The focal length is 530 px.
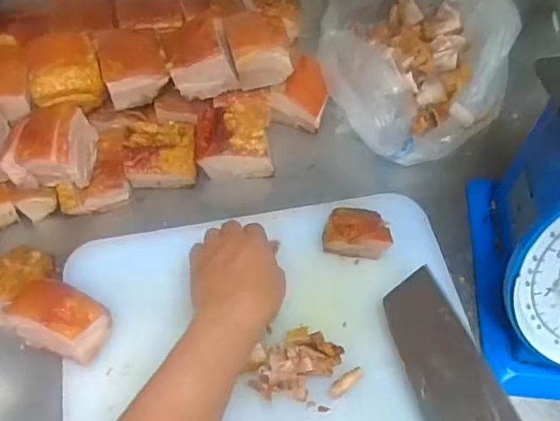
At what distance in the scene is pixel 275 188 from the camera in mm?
687

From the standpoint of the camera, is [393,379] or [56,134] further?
[56,134]

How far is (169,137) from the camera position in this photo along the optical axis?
0.628 meters

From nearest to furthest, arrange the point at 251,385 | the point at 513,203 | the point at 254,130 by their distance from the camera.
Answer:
1. the point at 251,385
2. the point at 513,203
3. the point at 254,130

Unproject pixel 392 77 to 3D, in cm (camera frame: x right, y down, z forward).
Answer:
(14.1, -16.6, 67.7)

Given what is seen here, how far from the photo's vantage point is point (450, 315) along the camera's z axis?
463mm

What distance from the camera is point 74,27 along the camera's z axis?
0.652 metres

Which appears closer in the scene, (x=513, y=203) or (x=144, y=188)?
(x=513, y=203)

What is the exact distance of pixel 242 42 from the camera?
2.040 ft

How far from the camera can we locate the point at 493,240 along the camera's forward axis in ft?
1.958

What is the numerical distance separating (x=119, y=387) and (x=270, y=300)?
164 millimetres

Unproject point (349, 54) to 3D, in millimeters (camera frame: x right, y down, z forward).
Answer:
(88, -195, 677)

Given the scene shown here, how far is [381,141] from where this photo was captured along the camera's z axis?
637 mm

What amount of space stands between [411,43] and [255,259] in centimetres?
43.2

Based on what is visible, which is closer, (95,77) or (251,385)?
(251,385)

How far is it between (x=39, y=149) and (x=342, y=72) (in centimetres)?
36.8

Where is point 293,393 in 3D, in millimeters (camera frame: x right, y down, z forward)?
(12, 168, 483)

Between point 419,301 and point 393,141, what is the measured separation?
21.9 cm

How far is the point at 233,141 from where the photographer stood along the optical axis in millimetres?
624

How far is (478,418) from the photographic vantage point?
0.425 meters

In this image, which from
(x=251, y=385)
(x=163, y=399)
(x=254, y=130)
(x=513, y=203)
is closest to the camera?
(x=163, y=399)

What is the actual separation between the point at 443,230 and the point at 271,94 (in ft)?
0.891

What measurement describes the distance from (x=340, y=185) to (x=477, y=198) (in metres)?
0.167
